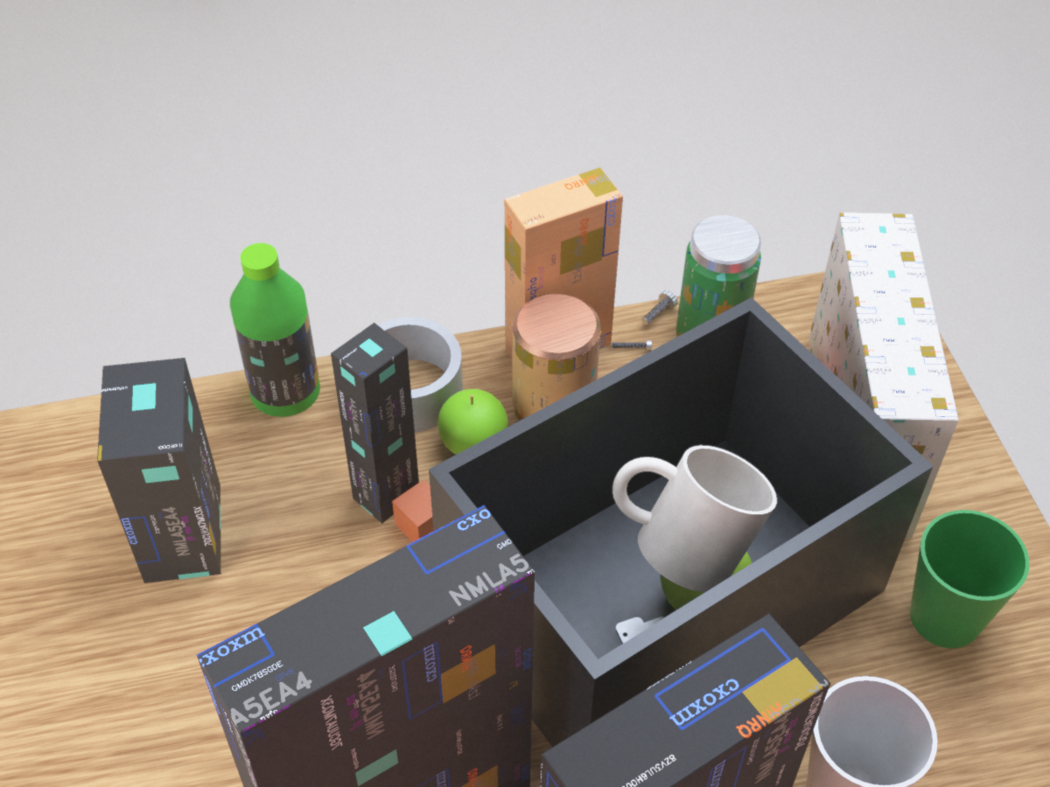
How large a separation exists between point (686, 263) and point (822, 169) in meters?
1.310

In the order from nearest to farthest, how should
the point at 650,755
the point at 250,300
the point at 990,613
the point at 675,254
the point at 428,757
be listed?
the point at 650,755 < the point at 428,757 < the point at 990,613 < the point at 250,300 < the point at 675,254

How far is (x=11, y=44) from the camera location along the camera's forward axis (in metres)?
2.659

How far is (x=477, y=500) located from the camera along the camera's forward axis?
104.5 centimetres

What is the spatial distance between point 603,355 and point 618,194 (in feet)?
0.616

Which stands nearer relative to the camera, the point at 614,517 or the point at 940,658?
the point at 940,658

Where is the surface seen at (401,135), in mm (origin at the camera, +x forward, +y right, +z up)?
(2500, -221, 461)

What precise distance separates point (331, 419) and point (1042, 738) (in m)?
0.637

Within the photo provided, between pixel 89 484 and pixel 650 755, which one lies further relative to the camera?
pixel 89 484

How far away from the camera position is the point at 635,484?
1.181 metres

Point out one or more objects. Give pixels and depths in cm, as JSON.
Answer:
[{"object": "jar", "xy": [717, 269], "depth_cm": 119.9}, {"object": "bolt", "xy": [633, 344], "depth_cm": 129.2}]

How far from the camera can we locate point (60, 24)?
2700mm

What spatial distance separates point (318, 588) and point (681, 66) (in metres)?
1.745

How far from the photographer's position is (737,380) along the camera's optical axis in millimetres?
1163

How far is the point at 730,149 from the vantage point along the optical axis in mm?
2482

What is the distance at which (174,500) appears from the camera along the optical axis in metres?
1.053

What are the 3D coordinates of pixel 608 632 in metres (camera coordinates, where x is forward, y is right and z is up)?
(1.104, 0.066, -0.189)

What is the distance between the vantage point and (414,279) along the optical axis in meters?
2.274
